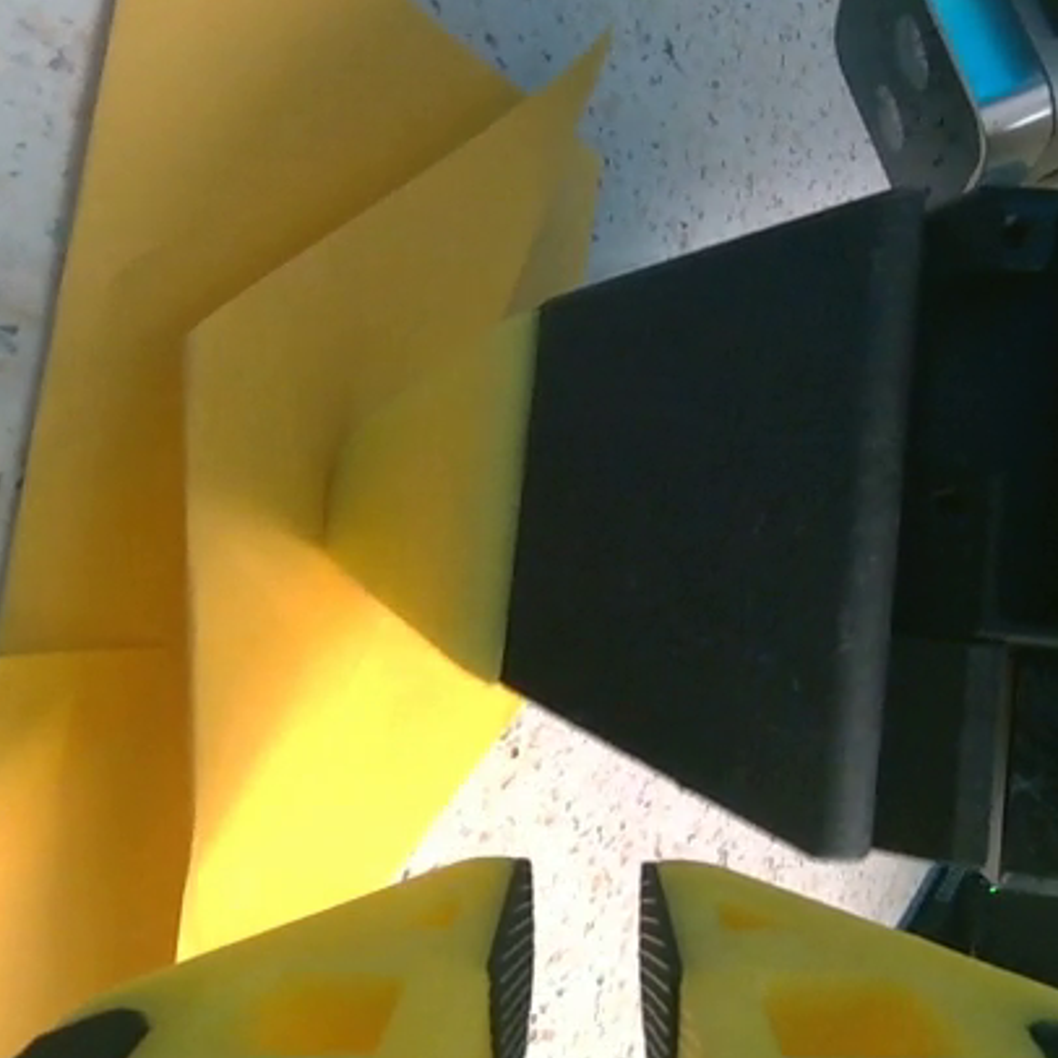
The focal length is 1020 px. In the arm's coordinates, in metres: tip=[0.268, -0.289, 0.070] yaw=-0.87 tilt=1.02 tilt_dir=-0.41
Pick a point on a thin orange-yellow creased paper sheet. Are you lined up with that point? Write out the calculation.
Thin orange-yellow creased paper sheet: pixel (217, 749)
Going straight down, the gripper lands at: (200, 780)
Gap right in the picture ≈ 0.002 m
Gap up in the picture ≈ 0.004 m
Picture right, in the arm's axes = (cos(yaw), sin(yaw)) = (cos(-0.87), sin(-0.87)) = (0.645, -0.764)
Picture up, in the arm's axes = (-sin(yaw), cos(yaw)) = (0.764, 0.645)
Move = gap right × picture right + gap up × picture up = 0.002 × (0.645, -0.764) + 0.004 × (0.764, 0.645) = (0.004, 0.001) m
Target = tip + move = (0.268, -0.289) + (0.004, 0.001) = (0.272, -0.288) m
Distance to move = √(0.004² + 0.001²) = 0.004 m
Lined up (within 0.02 m)? 0.004 < 0.02, so yes
